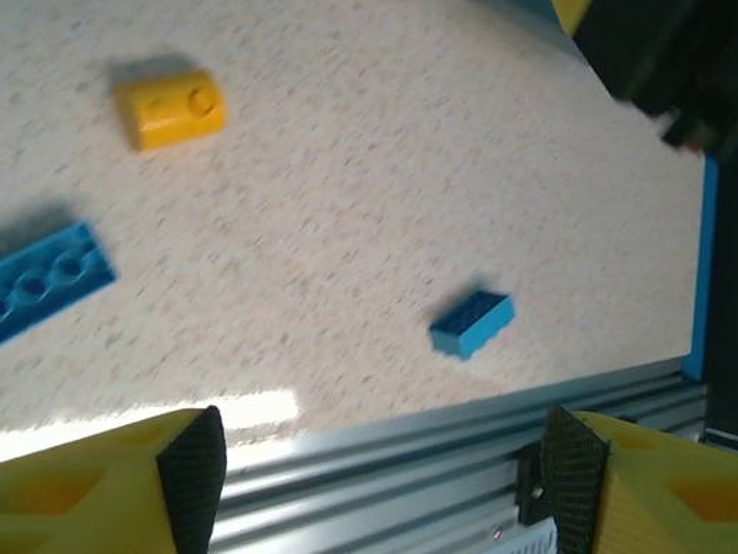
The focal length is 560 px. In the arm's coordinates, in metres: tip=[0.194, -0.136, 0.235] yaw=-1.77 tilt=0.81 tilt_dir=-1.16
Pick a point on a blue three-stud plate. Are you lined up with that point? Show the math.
Blue three-stud plate: at (24, 287)
Spot straight below the gripper: (93, 291)
Gap right in the picture ~ -0.026 m
Gap up in the picture ~ 0.004 m
Picture right, in the arm's axes = (cos(yaw), sin(yaw)) = (cos(-1.77), sin(-1.77)) = (-0.198, -0.980)
Picture up, in the arm's axes = (-sin(yaw), cos(yaw)) = (0.980, -0.198)
Move = gap right * picture right + gap up * picture up = -0.026 * (-0.198, -0.980) + 0.004 * (0.980, -0.198) = (0.009, 0.025) m
Target = tip + move = (0.194, -0.136) + (0.009, 0.025) = (0.203, -0.111) m
Distance to move = sqrt(0.009**2 + 0.025**2) = 0.027 m
Lined up (within 0.02 m)? 0.027 >= 0.02, so no
